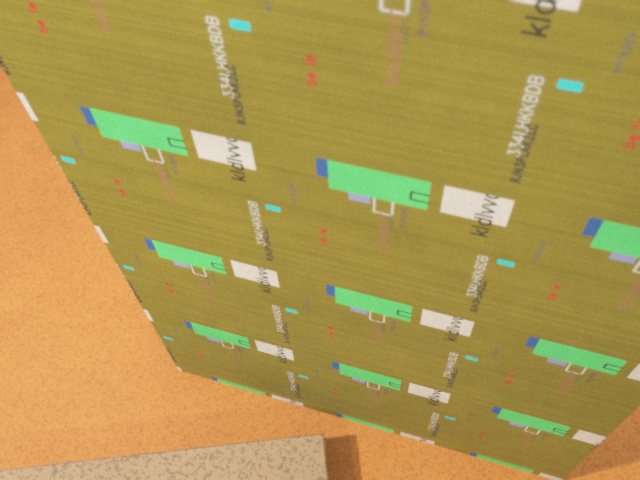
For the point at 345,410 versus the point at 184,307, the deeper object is the point at 345,410.
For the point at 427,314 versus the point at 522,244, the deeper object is the point at 427,314.
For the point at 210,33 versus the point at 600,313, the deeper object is the point at 600,313.
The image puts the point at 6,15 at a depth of 169 millimeters.
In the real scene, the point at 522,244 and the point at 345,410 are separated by 186 millimeters, point to point.
